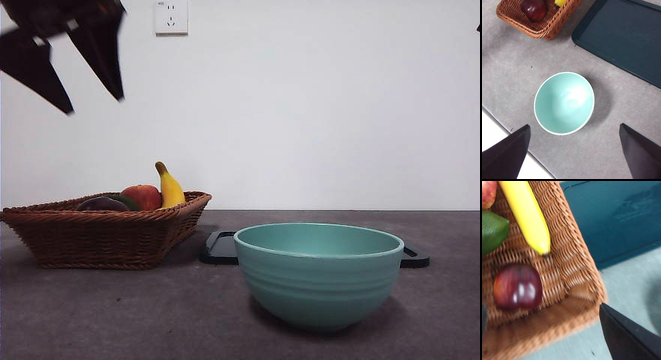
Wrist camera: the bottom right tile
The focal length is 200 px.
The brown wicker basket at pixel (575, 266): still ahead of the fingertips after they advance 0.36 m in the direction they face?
no

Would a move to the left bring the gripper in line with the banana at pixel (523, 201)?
yes

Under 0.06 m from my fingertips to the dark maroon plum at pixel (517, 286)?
no

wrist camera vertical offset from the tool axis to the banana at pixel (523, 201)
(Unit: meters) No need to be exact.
Target offset 0.05 m up.

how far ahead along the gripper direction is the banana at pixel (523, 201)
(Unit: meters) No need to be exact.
Approx. 0.18 m.

